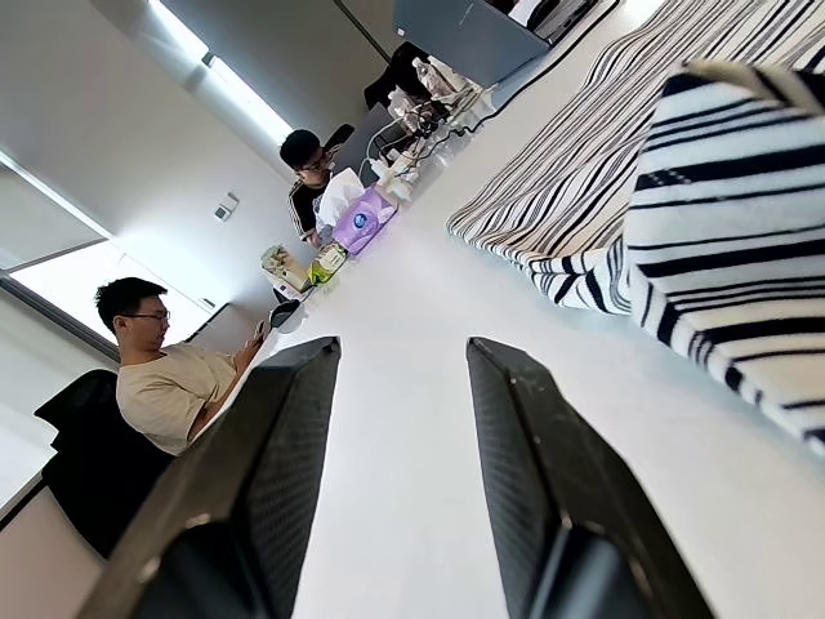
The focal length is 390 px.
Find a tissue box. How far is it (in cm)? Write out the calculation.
Pixel: (370, 212)
Edges: (342, 244), (382, 198)
Size in the image = √((382 - 342)² + (244 - 198)²) = 61 px
Real size ≈ 11.5 cm
Depth = focal length × real size / size in the image = 390 × 11.5 / 61 = 73.5 cm
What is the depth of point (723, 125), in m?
0.07
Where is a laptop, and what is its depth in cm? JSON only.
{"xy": [482, 44], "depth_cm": 68.6}
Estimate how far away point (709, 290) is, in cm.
7.7
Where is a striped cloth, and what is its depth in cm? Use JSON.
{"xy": [737, 306], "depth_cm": 7.3}
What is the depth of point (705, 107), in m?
0.07
